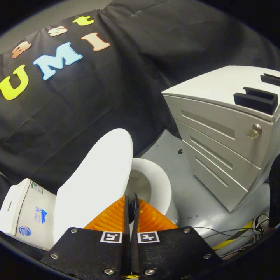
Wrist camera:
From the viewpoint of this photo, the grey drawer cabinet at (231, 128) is 198 millimeters away.
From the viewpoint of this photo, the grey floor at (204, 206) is 487 millimeters away.
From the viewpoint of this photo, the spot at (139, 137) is 1167 millimeters away.
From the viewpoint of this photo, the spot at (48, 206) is 319 millimeters away.
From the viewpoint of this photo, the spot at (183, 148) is 931 millimeters away.
